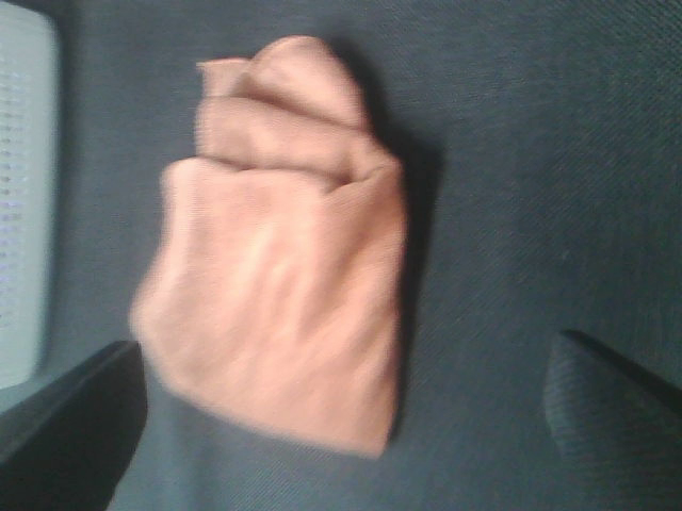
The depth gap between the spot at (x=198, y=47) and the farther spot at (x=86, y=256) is 3.2 in.
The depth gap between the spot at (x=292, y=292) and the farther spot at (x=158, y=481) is 4.2 in.
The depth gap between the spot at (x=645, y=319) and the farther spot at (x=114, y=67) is 7.6 in.
